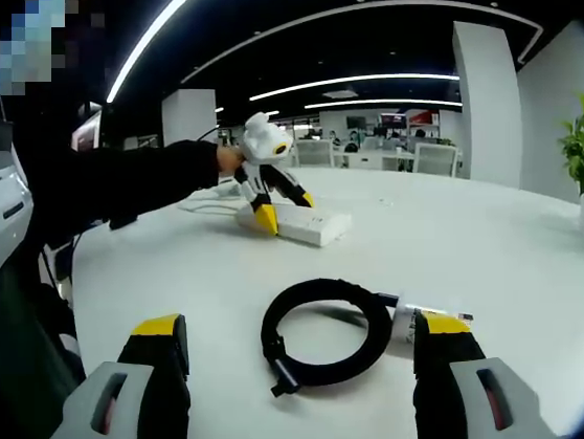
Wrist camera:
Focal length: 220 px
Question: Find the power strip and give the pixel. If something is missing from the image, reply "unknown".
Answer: x=313, y=224

